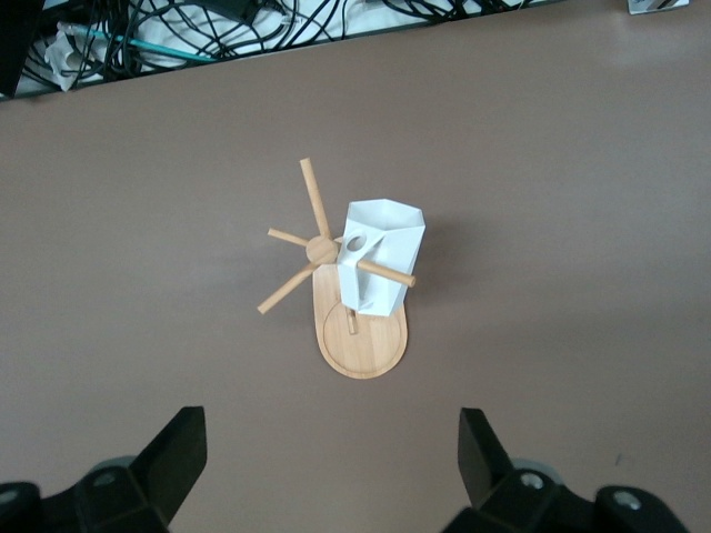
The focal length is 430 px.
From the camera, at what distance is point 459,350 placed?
2.128ft

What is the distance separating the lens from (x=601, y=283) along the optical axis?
2.062 feet

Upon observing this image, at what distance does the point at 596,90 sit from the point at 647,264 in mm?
266

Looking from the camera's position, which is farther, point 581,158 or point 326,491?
point 326,491

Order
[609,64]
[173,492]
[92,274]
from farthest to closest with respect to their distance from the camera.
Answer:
[92,274]
[609,64]
[173,492]

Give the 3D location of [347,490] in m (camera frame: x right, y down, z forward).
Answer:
(-0.018, 0.342, 0.668)

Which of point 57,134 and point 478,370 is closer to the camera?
point 478,370

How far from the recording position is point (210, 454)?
687mm

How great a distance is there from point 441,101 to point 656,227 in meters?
0.363

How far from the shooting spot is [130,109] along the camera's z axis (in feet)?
2.252

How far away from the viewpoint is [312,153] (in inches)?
26.12

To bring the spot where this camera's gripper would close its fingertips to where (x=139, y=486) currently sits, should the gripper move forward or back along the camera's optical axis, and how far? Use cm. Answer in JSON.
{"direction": "back", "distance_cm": 5.9}

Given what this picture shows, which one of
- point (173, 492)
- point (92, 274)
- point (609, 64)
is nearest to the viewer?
point (173, 492)

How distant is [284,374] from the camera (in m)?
0.674

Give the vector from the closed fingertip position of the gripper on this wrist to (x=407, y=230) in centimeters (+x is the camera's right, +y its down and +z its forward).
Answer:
(5.5, -10.0, 23.6)

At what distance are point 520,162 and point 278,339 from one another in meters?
0.455

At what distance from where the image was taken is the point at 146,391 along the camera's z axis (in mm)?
694

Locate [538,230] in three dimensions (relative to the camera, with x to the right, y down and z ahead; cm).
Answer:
(26.5, -6.1, 63.5)

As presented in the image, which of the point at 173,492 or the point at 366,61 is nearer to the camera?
the point at 173,492

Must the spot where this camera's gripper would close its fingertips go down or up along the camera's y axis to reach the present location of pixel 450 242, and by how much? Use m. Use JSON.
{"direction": "up", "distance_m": 0.105}

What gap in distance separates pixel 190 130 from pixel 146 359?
374mm

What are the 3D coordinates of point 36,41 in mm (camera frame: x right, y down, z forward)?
(-512, -364, 678)

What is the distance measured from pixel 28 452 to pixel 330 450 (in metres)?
0.509

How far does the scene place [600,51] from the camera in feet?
2.049

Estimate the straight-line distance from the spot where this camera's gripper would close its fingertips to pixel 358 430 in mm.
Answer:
533

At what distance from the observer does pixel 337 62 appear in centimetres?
65.7

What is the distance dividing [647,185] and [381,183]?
38.7cm
